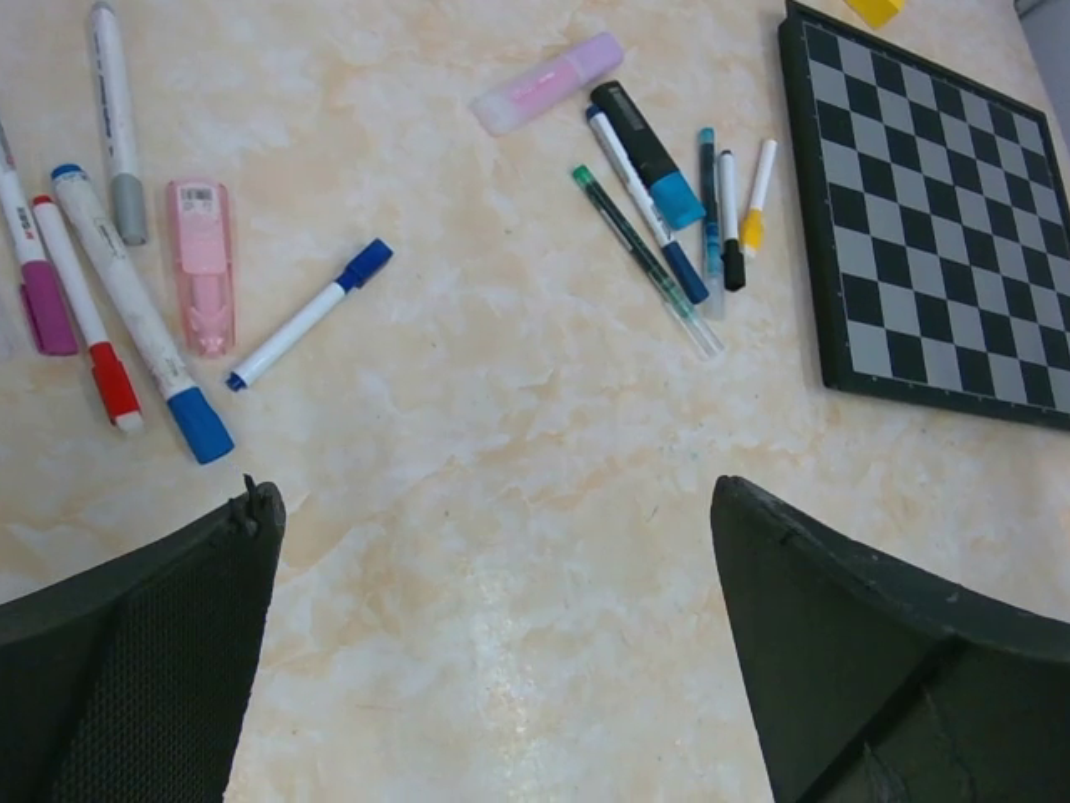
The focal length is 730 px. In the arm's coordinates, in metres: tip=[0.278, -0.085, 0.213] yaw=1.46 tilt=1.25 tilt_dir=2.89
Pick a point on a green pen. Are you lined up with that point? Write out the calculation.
Green pen: pixel (709, 347)
Going straight down, the gripper lands at: (327, 585)
Gap right in the picture ≈ 0.221 m
Gap up in the picture ≈ 0.151 m
Picture right, in the arm's axes = (cos(yaw), sin(yaw)) = (cos(1.46), sin(1.46)) = (0.111, 0.994)
Picture up, in the arm's axes = (-sin(yaw), cos(yaw)) = (-0.994, 0.111)
Move = gap right × picture right + gap up × picture up = 0.221 × (0.111, 0.994) + 0.151 × (-0.994, 0.111) = (-0.126, 0.236) m
Target = tip + move = (0.278, -0.085) + (-0.126, 0.236) = (0.152, 0.151) m
Distance to move = √((-0.126)² + 0.236²) = 0.268 m
Lined up (within 0.02 m)? 0.268 ≥ 0.02, so no
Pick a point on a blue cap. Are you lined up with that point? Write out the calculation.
Blue cap: pixel (196, 419)
Going straight down, the gripper lands at: (327, 585)
Gap right in the picture ≈ -0.064 m
Gap up in the picture ≈ 0.064 m
Picture right, in the arm's axes = (cos(yaw), sin(yaw)) = (cos(1.46), sin(1.46)) = (0.111, 0.994)
Picture up, in the arm's axes = (-sin(yaw), cos(yaw)) = (-0.994, 0.111)
Move = gap right × picture right + gap up × picture up = -0.064 × (0.111, 0.994) + 0.064 × (-0.994, 0.111) = (-0.071, -0.057) m
Target = tip + move = (0.278, -0.085) + (-0.071, -0.057) = (0.207, -0.142) m
Distance to move = √((-0.071)² + (-0.057)²) = 0.091 m
Lined up (within 0.02 m)? 0.091 ≥ 0.02, so no
